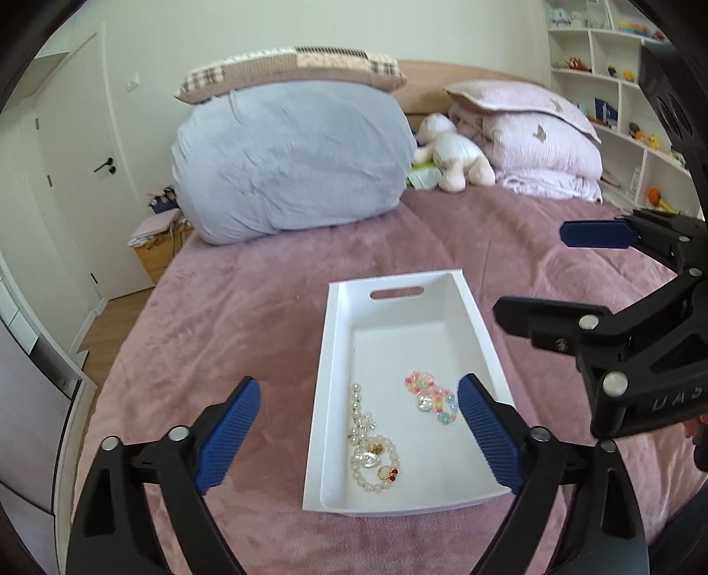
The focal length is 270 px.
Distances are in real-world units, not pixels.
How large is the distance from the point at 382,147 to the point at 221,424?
0.60 m

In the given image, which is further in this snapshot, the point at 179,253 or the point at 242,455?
the point at 179,253

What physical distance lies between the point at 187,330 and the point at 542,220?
33.27 inches

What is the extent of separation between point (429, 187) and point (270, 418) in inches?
31.58

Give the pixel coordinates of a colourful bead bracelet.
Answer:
(432,398)

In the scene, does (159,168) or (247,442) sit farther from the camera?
(159,168)

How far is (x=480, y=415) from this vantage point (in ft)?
0.29

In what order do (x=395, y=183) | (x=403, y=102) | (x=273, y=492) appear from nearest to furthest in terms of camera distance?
1. (x=273, y=492)
2. (x=395, y=183)
3. (x=403, y=102)

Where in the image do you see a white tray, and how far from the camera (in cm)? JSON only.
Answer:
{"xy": [336, 336], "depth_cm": 30.8}

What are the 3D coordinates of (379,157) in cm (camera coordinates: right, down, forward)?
(5.1, -32.6, 53.5)

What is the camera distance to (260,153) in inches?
18.88

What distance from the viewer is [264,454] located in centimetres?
27.5

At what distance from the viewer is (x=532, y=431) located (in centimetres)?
6.8

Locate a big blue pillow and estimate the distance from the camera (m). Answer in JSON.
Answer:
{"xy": [292, 155], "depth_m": 0.499}

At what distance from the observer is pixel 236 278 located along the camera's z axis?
1.782 ft

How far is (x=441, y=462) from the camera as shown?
10.32 inches

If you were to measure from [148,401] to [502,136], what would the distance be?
111.5 cm

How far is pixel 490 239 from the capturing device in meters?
0.54

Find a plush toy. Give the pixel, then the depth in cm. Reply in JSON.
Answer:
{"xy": [456, 155], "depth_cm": 76.3}

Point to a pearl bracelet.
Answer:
(374,460)

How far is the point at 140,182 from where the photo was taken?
1.10 m

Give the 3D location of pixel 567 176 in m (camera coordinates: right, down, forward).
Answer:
(0.827, -0.508, 0.735)
